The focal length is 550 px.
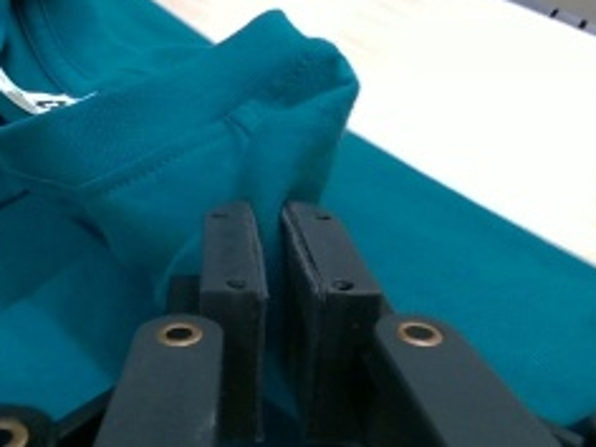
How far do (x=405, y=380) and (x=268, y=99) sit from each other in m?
0.073

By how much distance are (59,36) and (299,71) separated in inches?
3.89

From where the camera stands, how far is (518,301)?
0.206 m

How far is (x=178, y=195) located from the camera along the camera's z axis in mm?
111

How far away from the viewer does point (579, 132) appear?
12.54 inches

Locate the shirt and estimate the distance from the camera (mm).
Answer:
(248, 97), 117 mm

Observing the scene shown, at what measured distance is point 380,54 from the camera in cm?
33.4

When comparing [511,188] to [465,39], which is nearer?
[511,188]

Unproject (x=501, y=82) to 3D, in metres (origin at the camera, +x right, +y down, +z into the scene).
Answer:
(0.117, -0.083, 0.340)

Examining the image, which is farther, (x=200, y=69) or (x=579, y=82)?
(x=579, y=82)

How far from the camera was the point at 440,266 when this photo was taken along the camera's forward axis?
8.31 inches

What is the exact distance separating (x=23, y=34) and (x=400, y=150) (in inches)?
6.83

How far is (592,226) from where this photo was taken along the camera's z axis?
0.860ft

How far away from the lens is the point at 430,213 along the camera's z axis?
231 mm

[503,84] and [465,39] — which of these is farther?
[465,39]

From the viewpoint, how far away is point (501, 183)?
0.882ft

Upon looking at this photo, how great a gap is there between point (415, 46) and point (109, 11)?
0.186m

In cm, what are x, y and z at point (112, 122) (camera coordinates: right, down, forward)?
(-3.9, -2.1, 11.1)
